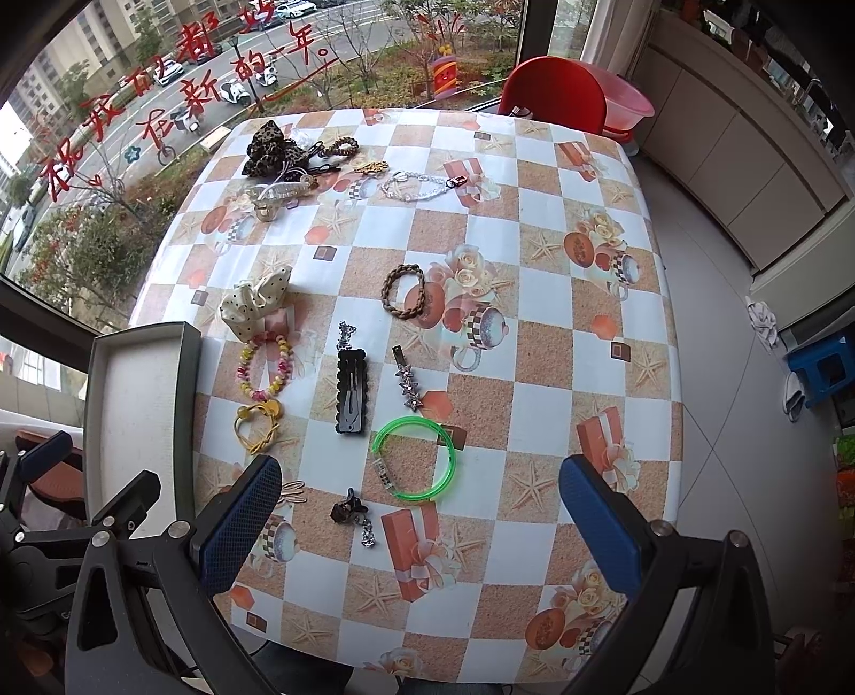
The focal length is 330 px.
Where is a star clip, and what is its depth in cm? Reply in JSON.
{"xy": [407, 381], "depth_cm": 31.1}
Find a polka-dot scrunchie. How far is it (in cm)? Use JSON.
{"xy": [255, 301], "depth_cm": 28.8}
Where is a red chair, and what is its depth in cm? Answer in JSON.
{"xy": [553, 98], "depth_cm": 67.9}
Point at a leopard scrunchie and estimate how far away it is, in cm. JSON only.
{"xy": [270, 149], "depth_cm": 37.5}
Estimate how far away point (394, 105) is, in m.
1.465
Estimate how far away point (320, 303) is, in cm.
34.2
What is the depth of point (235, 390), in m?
0.319
